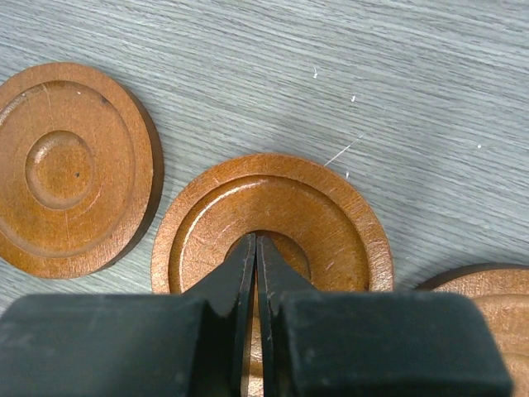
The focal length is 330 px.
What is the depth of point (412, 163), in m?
0.14
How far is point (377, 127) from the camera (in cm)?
14.6
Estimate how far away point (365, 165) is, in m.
0.15
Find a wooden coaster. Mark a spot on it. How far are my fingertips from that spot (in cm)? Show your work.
Where the fingertips would meet: at (255, 241), depth ≈ 14.9 cm
Wooden coaster: at (81, 161), depth ≈ 16.7 cm
Ahead = object depth − fingertip depth = 16.7 − 14.9 = 1.8 cm
Right of the fingertips ≈ -9.0 cm
Down from the fingertips ≈ -3.9 cm
Total distance = √(ahead² + right² + down²) = √(1.8² + (-9.0)² + (-3.9)²) = 10.0 cm
